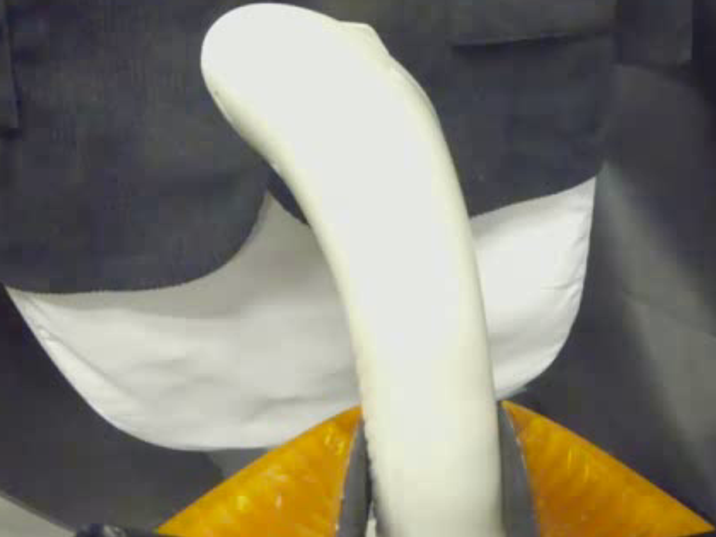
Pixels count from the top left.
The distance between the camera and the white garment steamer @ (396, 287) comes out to 118 millimeters.
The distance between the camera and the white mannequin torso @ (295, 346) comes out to 282 millimeters.
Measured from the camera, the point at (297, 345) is 281 millimeters away.
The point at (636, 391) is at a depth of 838 millimeters.
